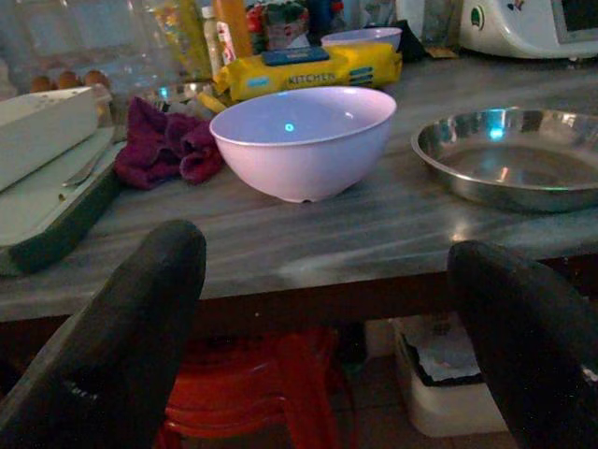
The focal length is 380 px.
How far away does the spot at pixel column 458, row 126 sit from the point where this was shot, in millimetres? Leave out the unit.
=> 332
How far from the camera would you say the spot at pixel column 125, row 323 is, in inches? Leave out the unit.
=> 2.4
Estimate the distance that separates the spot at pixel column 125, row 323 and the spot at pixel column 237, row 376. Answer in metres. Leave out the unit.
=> 0.469
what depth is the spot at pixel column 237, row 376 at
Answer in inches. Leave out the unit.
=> 19.2
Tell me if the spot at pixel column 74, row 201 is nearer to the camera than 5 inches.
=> No
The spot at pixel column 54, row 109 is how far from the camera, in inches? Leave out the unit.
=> 15.2
